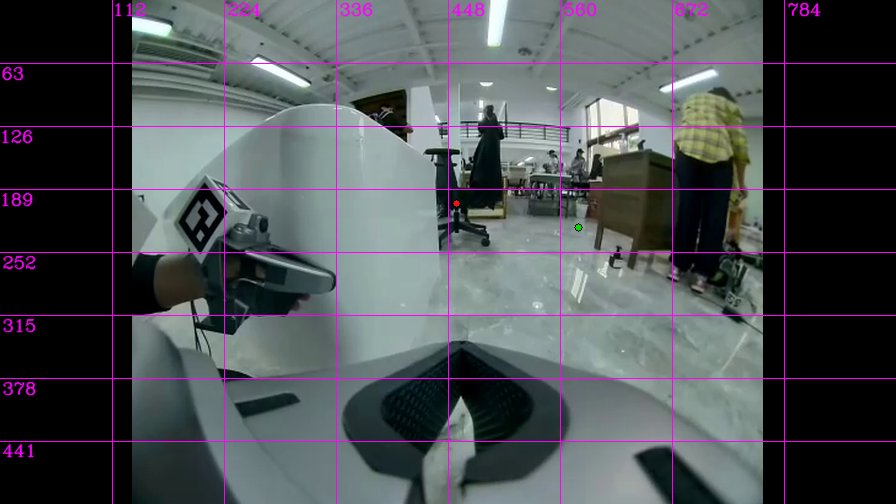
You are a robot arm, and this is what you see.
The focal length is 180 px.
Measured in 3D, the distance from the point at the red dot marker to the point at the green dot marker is 181.6cm.
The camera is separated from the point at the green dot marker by 210.5cm.
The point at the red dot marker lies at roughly 136.0cm from the camera.
